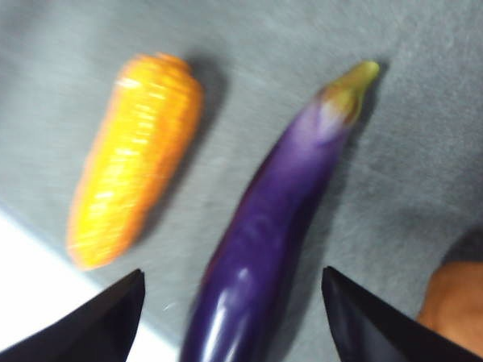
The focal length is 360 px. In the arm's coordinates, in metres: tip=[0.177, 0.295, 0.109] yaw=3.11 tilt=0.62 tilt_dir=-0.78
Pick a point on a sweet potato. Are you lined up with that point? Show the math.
Sweet potato: at (456, 306)
Where the gripper would land if lowered vertically: (287, 259)
Gap right in the picture ≈ 0.067 m
Gap up in the picture ≈ -0.010 m
Picture right, in the arm's axes = (cos(yaw), sin(yaw)) = (cos(3.11), sin(3.11)) = (-1.000, 0.032)
Picture up, in the arm's axes = (-sin(yaw), cos(yaw)) = (-0.032, -1.000)
Move = gap right · picture right + gap up · picture up = 0.067 · (-1.000, 0.032) + (-0.010) · (-0.032, -1.000) = (-0.067, 0.012) m
New position = tip + move = (0.177, 0.295) + (-0.067, 0.012) = (0.110, 0.307) m
Distance to move = √((-0.067)² + 0.012²) = 0.068 m
Lined up (within 0.02 m)? 0.068 ≥ 0.02, so no
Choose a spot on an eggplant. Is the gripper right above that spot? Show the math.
Eggplant: at (267, 243)
Where the gripper would land if lowered vertically: (287, 259)
Gap right in the picture ≈ -0.007 m
Gap up in the picture ≈ 0.008 m
Picture right, in the arm's axes = (cos(yaw), sin(yaw)) = (cos(3.11), sin(3.11)) = (-1.000, 0.032)
Picture up, in the arm's axes = (-sin(yaw), cos(yaw)) = (-0.032, -1.000)
Move = gap right · picture right + gap up · picture up = -0.007 · (-1.000, 0.032) + 0.008 · (-0.032, -1.000) = (0.007, -0.008) m
New position = tip + move = (0.177, 0.295) + (0.007, -0.008) = (0.184, 0.287) m
Distance to move = √(0.007² + (-0.008)²) = 0.011 m
Lined up (within 0.02 m)? 0.011 < 0.02, so yes
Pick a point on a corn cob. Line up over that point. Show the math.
Corn cob: at (134, 161)
Where the gripper would land if lowered vertically: (287, 259)
Gap right in the picture ≈ -0.087 m
Gap up in the picture ≈ 0.048 m
Picture right, in the arm's axes = (cos(yaw), sin(yaw)) = (cos(3.11), sin(3.11)) = (-1.000, 0.032)
Picture up, in the arm's axes = (-sin(yaw), cos(yaw)) = (-0.032, -1.000)
Move = gap right · picture right + gap up · picture up = -0.087 · (-1.000, 0.032) + 0.048 · (-0.032, -1.000) = (0.085, -0.051) m
New position = tip + move = (0.177, 0.295) + (0.085, -0.051) = (0.262, 0.244) m
Distance to move = √(0.085² + (-0.051)²) = 0.099 m
Lined up before the move (within 0.02 m)? 0.099 ≥ 0.02, so no
